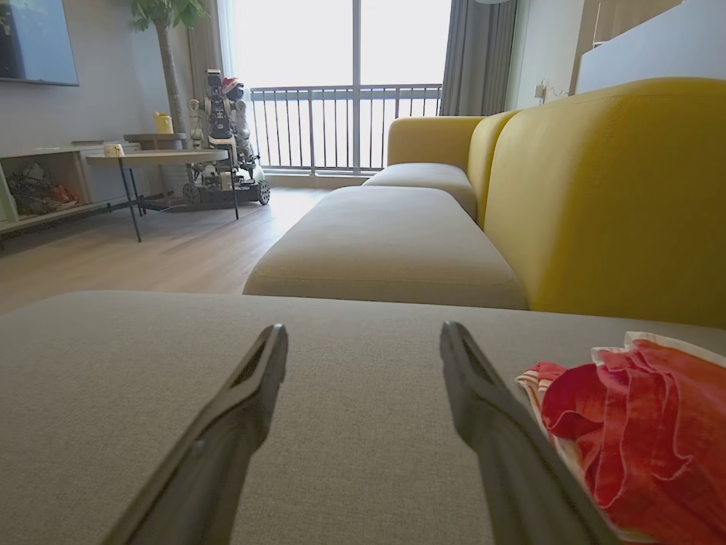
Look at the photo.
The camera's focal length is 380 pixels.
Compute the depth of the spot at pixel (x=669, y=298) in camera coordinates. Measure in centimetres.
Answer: around 60.0 centimetres
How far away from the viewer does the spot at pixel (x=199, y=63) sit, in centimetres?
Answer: around 368.6 centimetres
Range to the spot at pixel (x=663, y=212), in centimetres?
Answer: around 56.9 centimetres
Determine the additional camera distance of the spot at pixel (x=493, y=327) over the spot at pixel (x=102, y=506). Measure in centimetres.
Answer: around 22.3 centimetres
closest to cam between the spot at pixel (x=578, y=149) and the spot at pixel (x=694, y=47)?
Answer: the spot at pixel (x=578, y=149)
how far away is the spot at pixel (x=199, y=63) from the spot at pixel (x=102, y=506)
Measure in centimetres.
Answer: around 428.4 centimetres
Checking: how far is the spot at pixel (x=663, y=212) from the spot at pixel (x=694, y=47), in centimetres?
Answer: around 55.6 centimetres
